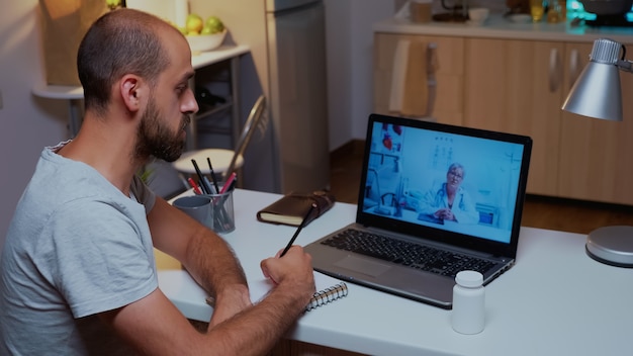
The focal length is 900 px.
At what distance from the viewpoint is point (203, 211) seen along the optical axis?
6.58ft

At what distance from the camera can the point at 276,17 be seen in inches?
160

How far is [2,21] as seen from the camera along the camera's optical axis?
3320mm

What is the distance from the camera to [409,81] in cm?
440

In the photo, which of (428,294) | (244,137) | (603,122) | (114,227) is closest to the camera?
(114,227)

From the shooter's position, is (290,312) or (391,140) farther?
(391,140)

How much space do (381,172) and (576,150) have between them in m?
2.50

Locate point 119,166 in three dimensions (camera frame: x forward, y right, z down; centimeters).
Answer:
(148, -32, -2)

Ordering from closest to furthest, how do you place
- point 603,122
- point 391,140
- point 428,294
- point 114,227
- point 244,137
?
point 114,227
point 428,294
point 391,140
point 244,137
point 603,122

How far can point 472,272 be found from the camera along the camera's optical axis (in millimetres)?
1538

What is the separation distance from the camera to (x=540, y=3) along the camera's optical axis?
4324mm

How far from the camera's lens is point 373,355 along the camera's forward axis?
154 centimetres

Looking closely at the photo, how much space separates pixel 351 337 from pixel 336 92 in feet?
12.3

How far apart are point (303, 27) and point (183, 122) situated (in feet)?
9.21

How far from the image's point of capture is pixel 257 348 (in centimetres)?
147

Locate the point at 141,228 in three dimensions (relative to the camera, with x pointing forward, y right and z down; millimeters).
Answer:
(1477, -288, 82)

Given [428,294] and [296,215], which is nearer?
[428,294]

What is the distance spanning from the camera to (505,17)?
14.8 feet

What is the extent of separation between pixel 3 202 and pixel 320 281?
2.07m

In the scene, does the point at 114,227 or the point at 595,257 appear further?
the point at 595,257

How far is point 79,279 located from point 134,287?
0.08 metres

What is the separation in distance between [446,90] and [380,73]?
352 millimetres

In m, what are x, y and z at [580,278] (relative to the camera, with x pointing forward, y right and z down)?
(1.75, 0.51, 0.20)
